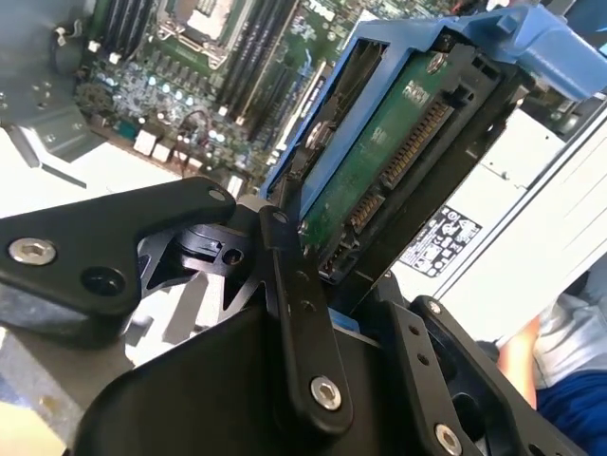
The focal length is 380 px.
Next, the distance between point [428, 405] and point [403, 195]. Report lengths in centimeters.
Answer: About 5.2 centimeters
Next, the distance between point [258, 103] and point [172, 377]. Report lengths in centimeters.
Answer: About 38.0 centimeters
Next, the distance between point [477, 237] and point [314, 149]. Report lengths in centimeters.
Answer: About 22.6 centimeters
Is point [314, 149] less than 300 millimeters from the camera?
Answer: Yes
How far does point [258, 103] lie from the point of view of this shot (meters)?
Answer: About 0.408 meters
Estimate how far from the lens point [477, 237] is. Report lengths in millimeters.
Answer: About 326 millimeters
